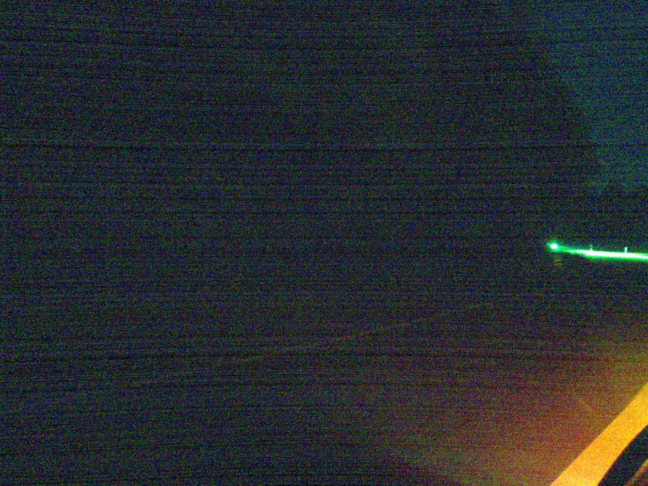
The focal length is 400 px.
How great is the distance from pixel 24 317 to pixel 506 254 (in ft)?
67.1

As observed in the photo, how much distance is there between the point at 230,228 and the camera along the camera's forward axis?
10.0 m

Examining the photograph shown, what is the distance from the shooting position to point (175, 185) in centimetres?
958

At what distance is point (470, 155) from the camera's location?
15.0m

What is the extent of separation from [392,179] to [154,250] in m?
7.89

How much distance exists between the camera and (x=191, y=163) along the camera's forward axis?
1025 centimetres

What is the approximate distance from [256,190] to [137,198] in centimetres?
379

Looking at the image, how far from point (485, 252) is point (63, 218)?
17.9 metres

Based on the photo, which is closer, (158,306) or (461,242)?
(158,306)

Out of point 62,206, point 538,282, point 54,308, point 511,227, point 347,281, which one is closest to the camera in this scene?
point 54,308

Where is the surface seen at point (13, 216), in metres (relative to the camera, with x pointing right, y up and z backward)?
(-5.40, 0.45, -6.99)

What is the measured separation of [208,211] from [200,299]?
9.68ft

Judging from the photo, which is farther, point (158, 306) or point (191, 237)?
point (191, 237)

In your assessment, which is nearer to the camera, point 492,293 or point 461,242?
point 492,293

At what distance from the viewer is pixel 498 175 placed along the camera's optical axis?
15.7m

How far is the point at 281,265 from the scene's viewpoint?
10.7 meters

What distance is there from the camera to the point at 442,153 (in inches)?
482

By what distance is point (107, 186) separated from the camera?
776cm

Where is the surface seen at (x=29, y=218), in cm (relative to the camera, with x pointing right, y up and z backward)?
(-519, 42, -708)

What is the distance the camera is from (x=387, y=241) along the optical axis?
1309cm

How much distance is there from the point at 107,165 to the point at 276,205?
5.37 metres

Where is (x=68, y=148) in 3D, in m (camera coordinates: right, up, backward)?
(-4.56, 1.62, -7.16)

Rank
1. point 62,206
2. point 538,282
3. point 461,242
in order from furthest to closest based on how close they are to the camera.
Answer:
1. point 461,242
2. point 538,282
3. point 62,206
